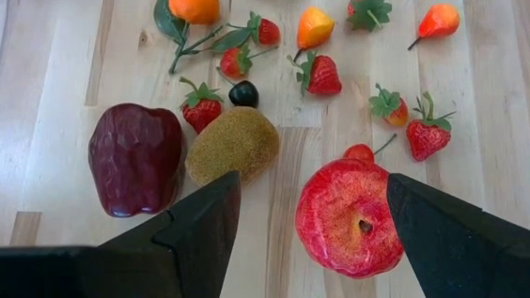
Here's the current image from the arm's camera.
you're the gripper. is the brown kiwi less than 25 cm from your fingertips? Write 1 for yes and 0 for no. 1
